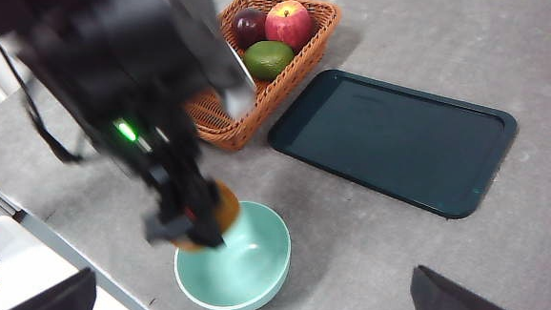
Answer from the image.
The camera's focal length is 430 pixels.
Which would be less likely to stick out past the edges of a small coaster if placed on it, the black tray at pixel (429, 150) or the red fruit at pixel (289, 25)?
the red fruit

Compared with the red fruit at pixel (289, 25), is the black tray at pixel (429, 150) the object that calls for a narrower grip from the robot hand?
no

